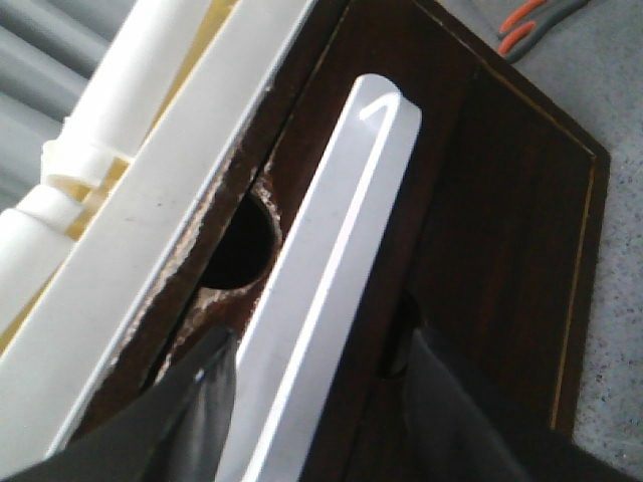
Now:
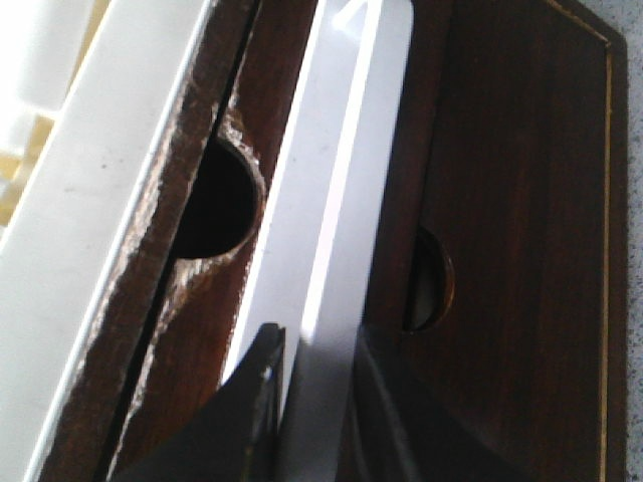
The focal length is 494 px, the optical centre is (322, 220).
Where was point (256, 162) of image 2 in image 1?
[278, 217]
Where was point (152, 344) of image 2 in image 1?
[170, 353]
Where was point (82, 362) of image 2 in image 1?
[115, 358]
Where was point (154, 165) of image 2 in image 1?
[198, 209]
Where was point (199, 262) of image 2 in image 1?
[218, 292]
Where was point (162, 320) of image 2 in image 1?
[181, 335]
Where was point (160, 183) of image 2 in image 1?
[201, 224]
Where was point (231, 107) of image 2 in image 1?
[266, 172]
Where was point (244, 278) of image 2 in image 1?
[251, 311]
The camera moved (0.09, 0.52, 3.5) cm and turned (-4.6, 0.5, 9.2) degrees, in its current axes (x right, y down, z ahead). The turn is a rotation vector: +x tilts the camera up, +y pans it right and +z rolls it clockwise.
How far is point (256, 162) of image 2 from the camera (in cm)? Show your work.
In image 1: (278, 217)
Lens distortion: small
With the camera's turn undone = (278, 217) rotated by (4.6, -0.5, -9.2) degrees = (270, 185)
Shift in y = 185 - 162 = 23 px
Pixels from centre = 185 - 220 = -35 px
Depth = (focal length · move down - pixels from centre · move ahead) / shift = (494 · 0.52 - (-35) · 3.5) / 23 = (256.88 - (-122.5)) / 23 = 379.38 / 23 = 16.5 cm
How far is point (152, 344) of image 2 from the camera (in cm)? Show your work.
In image 1: (170, 353)
Lens distortion: small
With the camera's turn undone = (170, 353) rotated by (4.6, -0.5, -9.2) degrees = (188, 334)
Shift in x = 188 - 152 = 36 px
Pixels from centre = 188 - 322 = -134 px
Depth = (focal length · move right - pixels from centre · move ahead) / shift = (494 · 0.09 - (-134) · 3.5) / 36 = (44.46 - (-469)) / 36 = 513.46 / 36 = 14.3 cm
